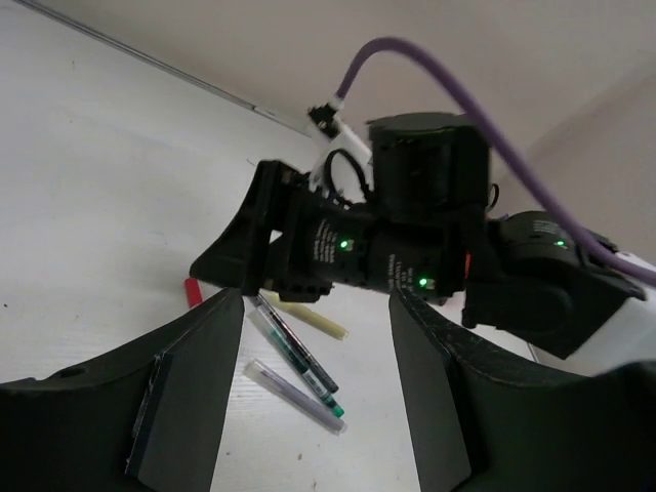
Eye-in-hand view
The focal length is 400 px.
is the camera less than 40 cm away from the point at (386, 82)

No

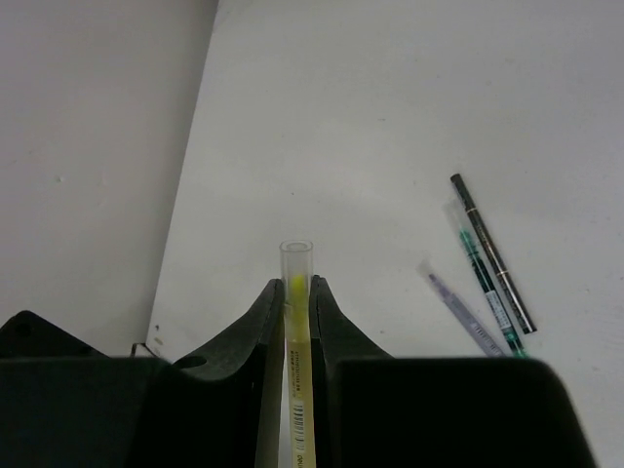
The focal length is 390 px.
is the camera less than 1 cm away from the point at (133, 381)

No

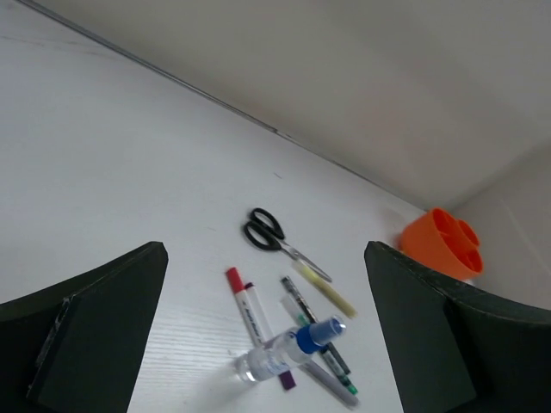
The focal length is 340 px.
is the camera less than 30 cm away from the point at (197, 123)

No

